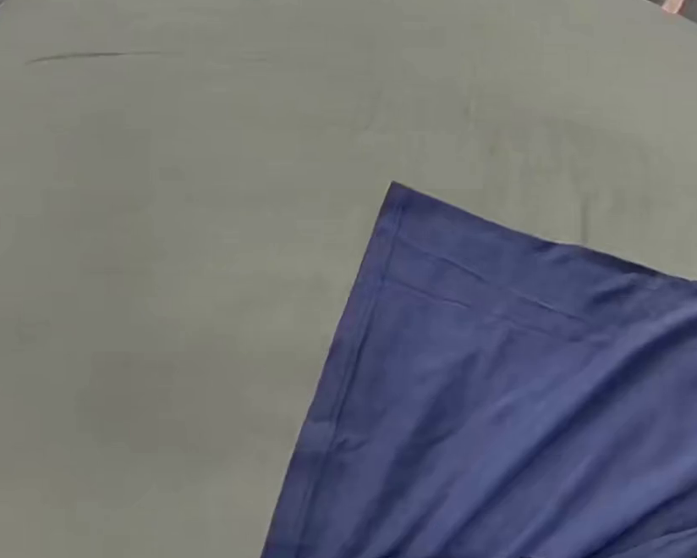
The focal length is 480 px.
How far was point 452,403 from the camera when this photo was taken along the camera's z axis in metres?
0.256

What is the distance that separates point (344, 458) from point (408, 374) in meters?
0.061

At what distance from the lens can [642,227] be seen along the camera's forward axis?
0.371 m

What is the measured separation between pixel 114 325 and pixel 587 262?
330 millimetres

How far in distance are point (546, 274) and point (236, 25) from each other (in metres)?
0.467

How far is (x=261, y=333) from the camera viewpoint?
28.4cm

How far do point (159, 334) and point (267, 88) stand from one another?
26.9 centimetres

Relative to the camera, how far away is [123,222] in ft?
1.099

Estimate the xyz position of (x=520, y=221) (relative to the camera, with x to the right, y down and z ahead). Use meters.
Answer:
(0.130, -0.047, 0.356)

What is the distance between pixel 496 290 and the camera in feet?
1.012

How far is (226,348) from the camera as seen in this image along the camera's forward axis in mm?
276

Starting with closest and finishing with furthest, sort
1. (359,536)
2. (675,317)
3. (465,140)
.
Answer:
(359,536) → (675,317) → (465,140)

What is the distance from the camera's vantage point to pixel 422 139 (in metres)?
0.412

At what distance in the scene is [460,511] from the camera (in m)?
0.216

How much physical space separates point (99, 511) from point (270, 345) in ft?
0.433

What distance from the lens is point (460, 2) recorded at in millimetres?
654

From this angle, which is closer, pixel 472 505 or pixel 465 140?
pixel 472 505

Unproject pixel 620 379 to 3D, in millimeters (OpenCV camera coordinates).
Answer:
(171, 63, 267)

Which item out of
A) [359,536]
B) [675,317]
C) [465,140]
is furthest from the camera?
[465,140]

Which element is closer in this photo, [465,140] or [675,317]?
[675,317]

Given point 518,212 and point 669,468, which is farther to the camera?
point 518,212

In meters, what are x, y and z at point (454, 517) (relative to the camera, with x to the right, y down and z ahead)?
(0.047, 0.117, 0.213)

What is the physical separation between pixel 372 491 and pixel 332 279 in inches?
5.35
